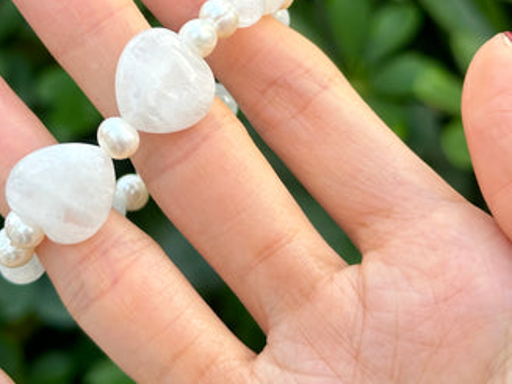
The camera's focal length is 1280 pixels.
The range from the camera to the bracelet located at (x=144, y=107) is 20.8 cm.
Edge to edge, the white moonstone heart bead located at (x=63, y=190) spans 1.8 cm.
